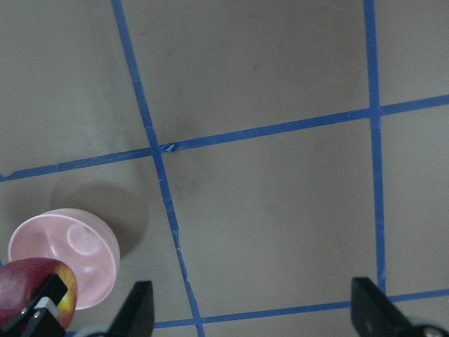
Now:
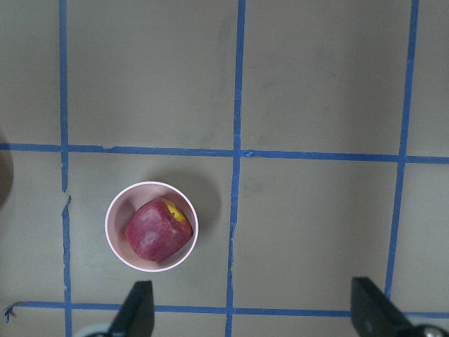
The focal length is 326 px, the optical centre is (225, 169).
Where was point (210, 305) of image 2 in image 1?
[176, 318]
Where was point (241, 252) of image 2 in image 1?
[194, 260]
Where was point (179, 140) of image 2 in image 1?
[82, 148]
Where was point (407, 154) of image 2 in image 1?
[381, 103]
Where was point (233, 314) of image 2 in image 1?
[204, 324]
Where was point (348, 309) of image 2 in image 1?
[336, 301]
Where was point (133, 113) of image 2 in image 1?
[18, 128]
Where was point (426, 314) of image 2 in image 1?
[436, 293]
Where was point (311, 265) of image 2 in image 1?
[280, 261]
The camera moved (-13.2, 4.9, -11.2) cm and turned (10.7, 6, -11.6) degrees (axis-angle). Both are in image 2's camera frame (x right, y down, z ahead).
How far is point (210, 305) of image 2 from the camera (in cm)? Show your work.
Match in image 1: (176, 318)
Lens distortion: small
Without the rotation = (176, 318) rotated by (-10.7, -6, 11.6) degrees = (93, 386)
Parallax in x = 93 - 210 = -117 px
Pixels from centre = 93 - 225 = -132 px
Depth = (focal length * move right - pixels from centre * move ahead) / parallax = (326 * (-13.2) - (-132) * (-11.2)) / (-117) = (-4303.2 - 1478.4) / (-117) = -5781.6 / (-117) = 49.4 cm
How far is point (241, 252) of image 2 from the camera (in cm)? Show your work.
Match in image 1: (194, 260)
Lens distortion: small
Without the rotation = (194, 260) rotated by (-10.7, -6, 11.6) degrees = (130, 319)
Parallax in x = 130 - 241 = -111 px
Pixels from centre = 130 - 225 = -95 px
Depth = (focal length * move right - pixels from centre * move ahead) / parallax = (326 * (-13.2) - (-95) * (-11.2)) / (-111) = (-4303.2 - 1064) / (-111) = -5367.2 / (-111) = 48.4 cm
